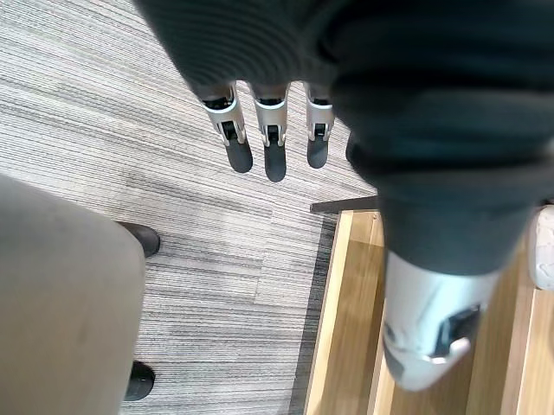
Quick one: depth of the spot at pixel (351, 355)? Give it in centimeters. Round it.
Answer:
57 cm
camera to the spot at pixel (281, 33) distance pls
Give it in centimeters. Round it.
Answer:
6 cm
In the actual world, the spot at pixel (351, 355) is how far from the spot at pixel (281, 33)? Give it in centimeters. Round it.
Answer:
63 cm
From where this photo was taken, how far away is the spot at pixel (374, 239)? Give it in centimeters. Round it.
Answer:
59 cm
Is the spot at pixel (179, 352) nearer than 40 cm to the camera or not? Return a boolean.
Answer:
false
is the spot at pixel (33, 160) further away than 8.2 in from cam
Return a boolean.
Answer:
true
